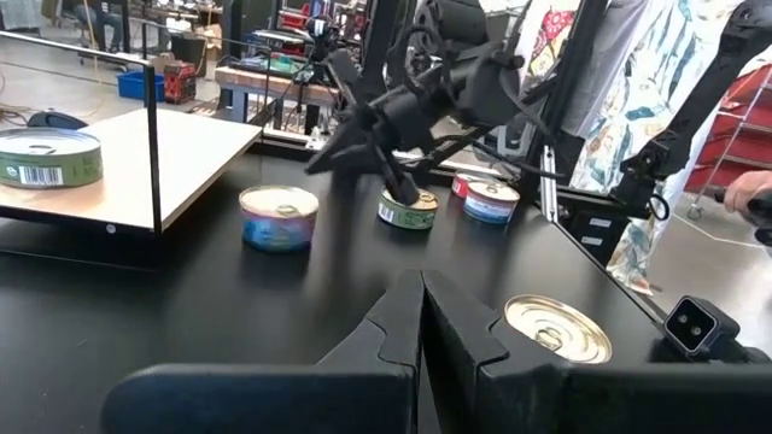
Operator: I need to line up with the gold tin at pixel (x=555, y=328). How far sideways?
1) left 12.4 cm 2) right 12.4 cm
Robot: 2
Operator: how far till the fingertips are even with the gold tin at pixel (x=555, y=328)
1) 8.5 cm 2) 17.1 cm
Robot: 2
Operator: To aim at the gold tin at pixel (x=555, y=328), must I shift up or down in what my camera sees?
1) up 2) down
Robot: 2
